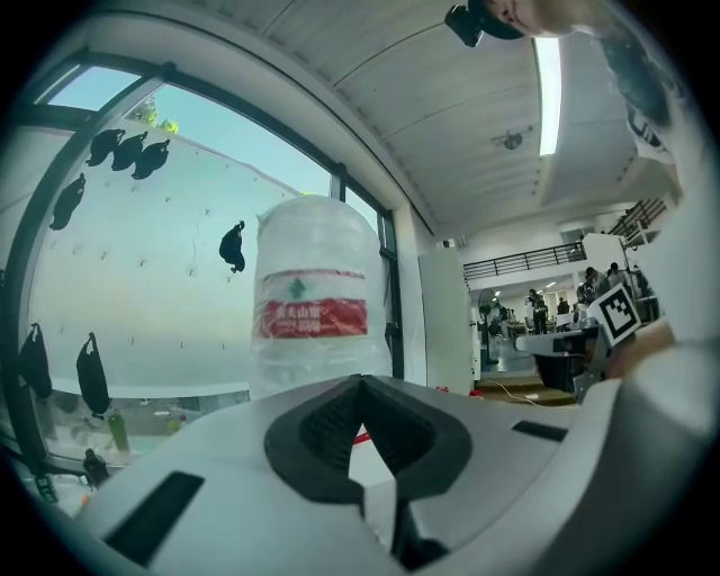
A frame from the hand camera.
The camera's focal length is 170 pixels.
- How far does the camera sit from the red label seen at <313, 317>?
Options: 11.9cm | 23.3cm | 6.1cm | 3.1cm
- 23.3cm
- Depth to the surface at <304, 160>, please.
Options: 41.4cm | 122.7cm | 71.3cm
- 122.7cm
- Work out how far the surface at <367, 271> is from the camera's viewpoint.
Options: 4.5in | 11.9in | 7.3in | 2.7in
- 11.9in
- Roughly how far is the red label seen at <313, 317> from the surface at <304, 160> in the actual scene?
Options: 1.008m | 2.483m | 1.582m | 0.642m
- 1.582m
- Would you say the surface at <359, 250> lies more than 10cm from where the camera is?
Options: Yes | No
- Yes
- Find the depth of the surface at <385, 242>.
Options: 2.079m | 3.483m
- 2.079m
